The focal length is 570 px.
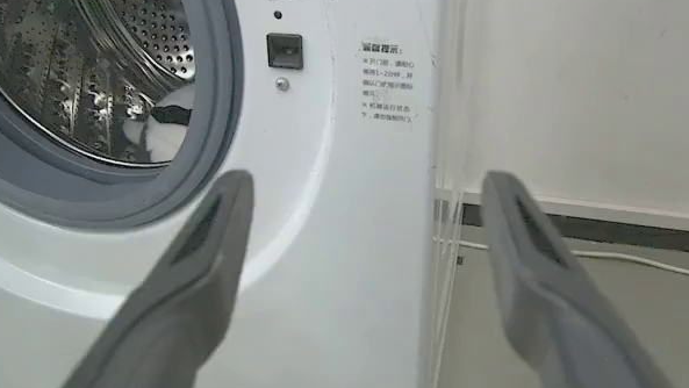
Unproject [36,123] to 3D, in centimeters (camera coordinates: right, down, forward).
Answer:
(-30.2, -6.9, 55.4)

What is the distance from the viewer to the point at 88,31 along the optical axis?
19.51 inches

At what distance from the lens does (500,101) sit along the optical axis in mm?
847

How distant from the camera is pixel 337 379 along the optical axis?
46.0cm

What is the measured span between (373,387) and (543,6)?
22.29 inches

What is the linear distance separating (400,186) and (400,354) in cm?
14.4

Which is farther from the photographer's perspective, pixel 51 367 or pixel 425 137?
pixel 51 367

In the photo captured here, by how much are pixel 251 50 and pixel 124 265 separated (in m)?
0.240

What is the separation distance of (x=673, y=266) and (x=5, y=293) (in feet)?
2.855

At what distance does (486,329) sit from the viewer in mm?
785

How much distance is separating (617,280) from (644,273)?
0.162 feet

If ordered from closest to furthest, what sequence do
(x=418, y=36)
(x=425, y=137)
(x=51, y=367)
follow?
(x=418, y=36)
(x=425, y=137)
(x=51, y=367)

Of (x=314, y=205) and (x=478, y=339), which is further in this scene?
(x=478, y=339)

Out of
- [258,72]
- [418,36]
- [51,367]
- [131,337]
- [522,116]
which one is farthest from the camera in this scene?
[522,116]

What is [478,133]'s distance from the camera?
88.4cm

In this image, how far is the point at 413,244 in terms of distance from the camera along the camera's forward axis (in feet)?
1.213

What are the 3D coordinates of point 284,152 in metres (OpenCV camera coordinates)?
(-0.041, -0.028, 0.384)

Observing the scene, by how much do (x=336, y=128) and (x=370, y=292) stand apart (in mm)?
125

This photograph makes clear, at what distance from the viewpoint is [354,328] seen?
424mm

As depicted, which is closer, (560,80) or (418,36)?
(418,36)

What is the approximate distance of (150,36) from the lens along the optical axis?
0.491 m

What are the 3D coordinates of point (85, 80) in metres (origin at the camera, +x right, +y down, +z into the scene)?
(-0.241, -0.105, 0.522)

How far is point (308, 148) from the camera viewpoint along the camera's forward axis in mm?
375
